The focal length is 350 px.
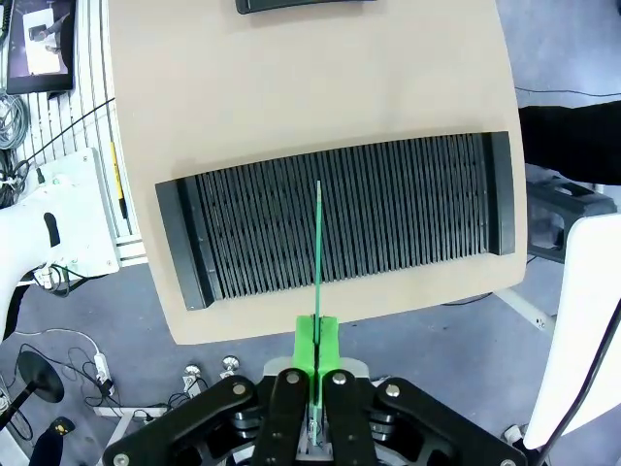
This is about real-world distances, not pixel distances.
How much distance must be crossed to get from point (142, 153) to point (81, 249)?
270 mm

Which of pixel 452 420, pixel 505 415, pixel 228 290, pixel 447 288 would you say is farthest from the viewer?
pixel 505 415

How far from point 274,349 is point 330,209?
123.3 cm

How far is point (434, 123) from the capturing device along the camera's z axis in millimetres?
457

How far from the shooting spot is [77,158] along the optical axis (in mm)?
550

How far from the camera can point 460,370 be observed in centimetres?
163.6

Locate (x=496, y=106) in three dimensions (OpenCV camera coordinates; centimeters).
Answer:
(28.5, -20.8, 45.1)

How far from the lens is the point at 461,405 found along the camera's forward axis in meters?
1.70

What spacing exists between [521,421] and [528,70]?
6.931 ft

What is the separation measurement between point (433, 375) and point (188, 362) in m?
1.24

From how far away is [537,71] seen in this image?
48.86 inches

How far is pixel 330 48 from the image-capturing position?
42.4 centimetres

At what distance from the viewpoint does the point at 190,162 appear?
454 millimetres

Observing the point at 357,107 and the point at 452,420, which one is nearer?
the point at 452,420

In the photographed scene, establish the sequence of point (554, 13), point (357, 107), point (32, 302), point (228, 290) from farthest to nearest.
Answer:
point (32, 302), point (554, 13), point (228, 290), point (357, 107)

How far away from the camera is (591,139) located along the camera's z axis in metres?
0.74

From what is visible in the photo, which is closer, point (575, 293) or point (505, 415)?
point (575, 293)

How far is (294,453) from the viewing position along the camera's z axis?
0.07 meters

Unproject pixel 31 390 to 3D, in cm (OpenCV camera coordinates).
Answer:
(-172.7, 92.0, 149.7)

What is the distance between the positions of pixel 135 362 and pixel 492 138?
177.5cm

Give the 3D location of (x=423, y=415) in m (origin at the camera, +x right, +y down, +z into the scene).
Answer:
(0.032, 0.049, 0.086)

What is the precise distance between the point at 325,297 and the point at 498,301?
1402mm
